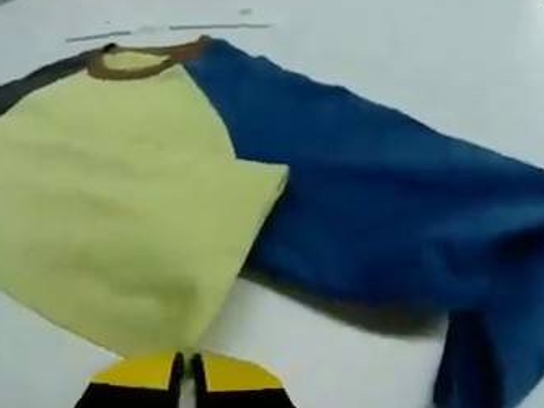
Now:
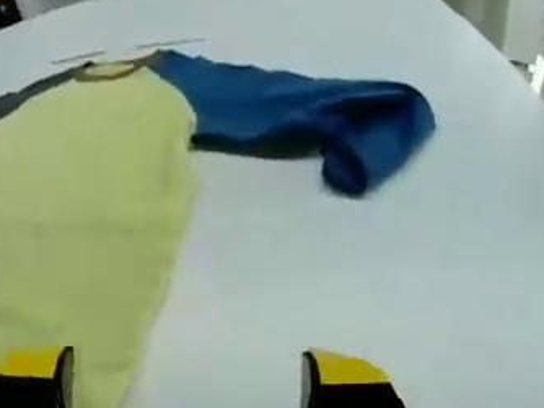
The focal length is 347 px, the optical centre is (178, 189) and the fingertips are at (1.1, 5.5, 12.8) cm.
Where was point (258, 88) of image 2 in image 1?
[349, 139]
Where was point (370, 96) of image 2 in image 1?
[534, 220]
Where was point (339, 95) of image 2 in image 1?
[492, 212]
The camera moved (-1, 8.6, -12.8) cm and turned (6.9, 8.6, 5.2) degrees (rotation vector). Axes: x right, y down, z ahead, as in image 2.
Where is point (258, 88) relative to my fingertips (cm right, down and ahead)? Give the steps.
Match in image 1: (349, 139)
Lens distortion: large, but it has little effect on this depth
Without the rotation = (349, 139) rotated by (-6.9, -8.6, -5.2) degrees = (284, 171)
Disparity in y = 171 − 88 = 83 px
Pixels from centre = 171 − 189 = -18 px
Depth = (focal length × move down − pixels from centre × move ahead) ÷ disparity = (347 × 8.6 − (-18) × (-12.8)) ÷ 83 = (2984.2 − 230.4) ÷ 83 = 2753.8 ÷ 83 = 33.2 cm
Right of the camera ≈ 8.0 cm
Down from the camera ≈ -10.2 cm
From the fingertips = (right, down, depth) − fingertips = (8.0, -10.2, 33.2) − (1.1, 5.5, 12.8) = (6.9, -15.7, 20.4) cm
Would the fingertips close on that exact spot? no
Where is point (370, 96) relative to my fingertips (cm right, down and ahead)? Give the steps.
Match in image 1: (534, 220)
Lens distortion: too large to triangulate
Depth by eye ≈ 24.5 cm
Right of the camera ≈ 15.7 cm
Down from the camera ≈ -7.6 cm
From the fingertips = (right, down, depth) − fingertips = (15.7, -7.6, 24.5) − (1.1, 5.5, 12.8) = (14.6, -13.1, 11.7) cm
Would the fingertips close on that exact spot? no
